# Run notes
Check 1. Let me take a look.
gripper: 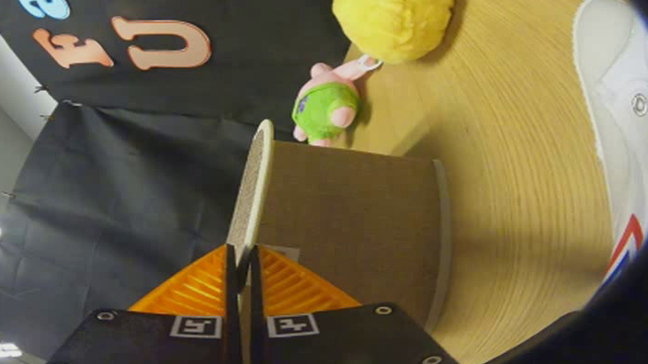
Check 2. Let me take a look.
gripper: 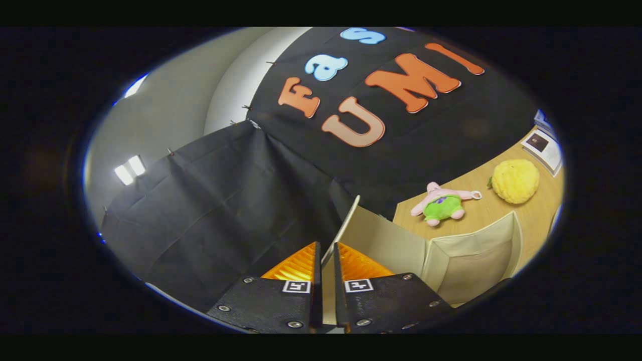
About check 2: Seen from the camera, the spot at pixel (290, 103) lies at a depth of 32.1 in.
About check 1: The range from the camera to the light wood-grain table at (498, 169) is 7.1 in.
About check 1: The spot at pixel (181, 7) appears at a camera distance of 23.3 in.
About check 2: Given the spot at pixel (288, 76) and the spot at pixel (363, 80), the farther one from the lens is the spot at pixel (288, 76).
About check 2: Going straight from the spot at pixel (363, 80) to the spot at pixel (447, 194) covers 24.7 in.
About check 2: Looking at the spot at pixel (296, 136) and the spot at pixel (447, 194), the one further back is the spot at pixel (296, 136).
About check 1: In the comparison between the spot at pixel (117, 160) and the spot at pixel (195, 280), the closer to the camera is the spot at pixel (195, 280).
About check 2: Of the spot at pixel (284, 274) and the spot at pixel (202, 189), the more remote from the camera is the spot at pixel (202, 189).
